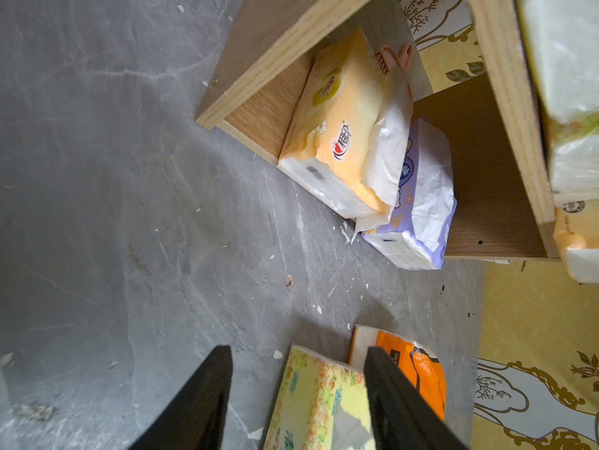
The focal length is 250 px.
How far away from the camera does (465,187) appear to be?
0.34 meters

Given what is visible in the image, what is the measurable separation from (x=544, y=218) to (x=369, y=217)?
0.419 ft

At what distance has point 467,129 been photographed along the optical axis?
35.6cm

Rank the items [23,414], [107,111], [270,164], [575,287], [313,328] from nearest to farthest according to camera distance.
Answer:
1. [23,414]
2. [107,111]
3. [270,164]
4. [313,328]
5. [575,287]

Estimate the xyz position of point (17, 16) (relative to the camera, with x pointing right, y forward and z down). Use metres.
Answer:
(-0.142, 0.120, -0.098)

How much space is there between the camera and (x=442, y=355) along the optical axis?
47.8 cm

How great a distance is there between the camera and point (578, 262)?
196 millimetres

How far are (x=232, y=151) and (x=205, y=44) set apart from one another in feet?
0.25

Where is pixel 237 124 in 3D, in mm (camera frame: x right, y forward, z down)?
(-46, 181, -69)

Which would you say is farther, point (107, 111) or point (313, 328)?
point (313, 328)

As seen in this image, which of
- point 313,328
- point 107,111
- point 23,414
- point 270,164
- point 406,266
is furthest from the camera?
point 406,266

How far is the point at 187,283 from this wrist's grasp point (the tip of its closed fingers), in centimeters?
10.6

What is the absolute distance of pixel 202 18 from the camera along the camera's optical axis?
18.7 centimetres

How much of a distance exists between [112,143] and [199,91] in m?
0.07

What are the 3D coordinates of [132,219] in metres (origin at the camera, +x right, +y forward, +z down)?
(-0.102, 0.151, -0.004)

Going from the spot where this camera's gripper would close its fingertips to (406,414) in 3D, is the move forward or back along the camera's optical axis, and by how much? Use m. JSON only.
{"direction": "back", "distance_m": 0.032}

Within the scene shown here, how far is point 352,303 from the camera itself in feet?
0.98

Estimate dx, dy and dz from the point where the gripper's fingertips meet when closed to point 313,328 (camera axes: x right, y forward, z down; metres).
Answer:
(0.015, 0.154, 0.047)

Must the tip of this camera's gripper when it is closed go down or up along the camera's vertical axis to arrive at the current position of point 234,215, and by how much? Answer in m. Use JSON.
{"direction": "up", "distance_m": 0.055}

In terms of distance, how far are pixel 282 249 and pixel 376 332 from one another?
140mm

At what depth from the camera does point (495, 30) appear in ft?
0.29

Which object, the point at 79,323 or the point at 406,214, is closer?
the point at 79,323

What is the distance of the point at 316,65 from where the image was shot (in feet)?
0.75

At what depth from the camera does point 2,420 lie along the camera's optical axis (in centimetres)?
11.2

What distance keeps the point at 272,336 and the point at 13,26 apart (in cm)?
23.8

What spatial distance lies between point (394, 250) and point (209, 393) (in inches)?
9.45
